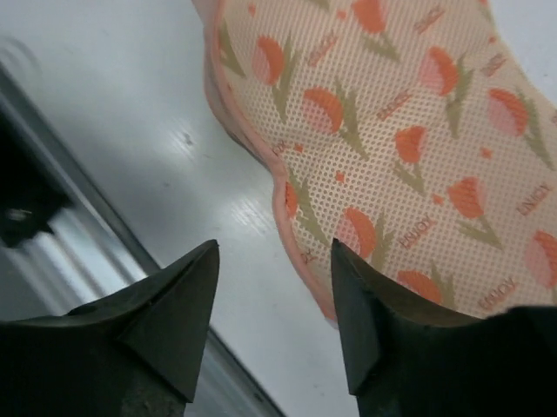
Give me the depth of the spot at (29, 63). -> Roughly 29.1 cm
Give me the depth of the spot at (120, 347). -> Roughly 6.4 cm
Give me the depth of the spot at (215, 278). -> Roughly 14.5 cm
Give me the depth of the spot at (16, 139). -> Roughly 29.1 cm
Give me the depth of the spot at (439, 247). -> Roughly 19.0 cm
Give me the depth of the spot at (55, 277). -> Roughly 29.0 cm
